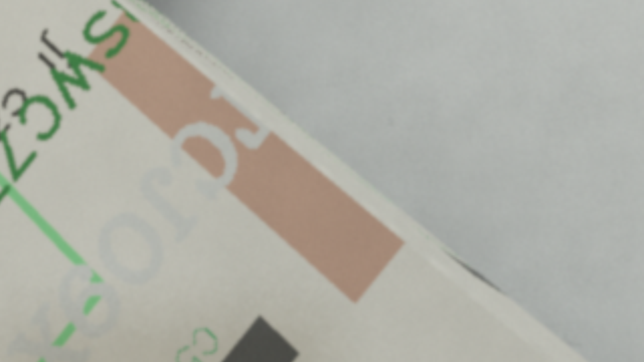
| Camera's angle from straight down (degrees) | 22° |
